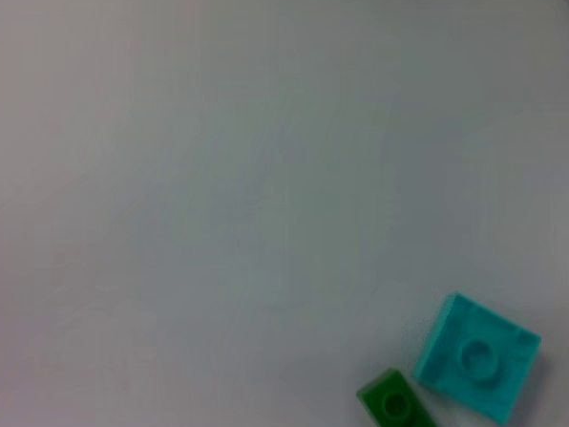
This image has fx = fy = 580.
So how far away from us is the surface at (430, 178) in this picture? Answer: Approximately 21.9 centimetres
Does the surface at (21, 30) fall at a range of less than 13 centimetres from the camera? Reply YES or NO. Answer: NO
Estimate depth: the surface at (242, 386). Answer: Approximately 20.2 centimetres
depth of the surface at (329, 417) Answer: Approximately 20.1 centimetres
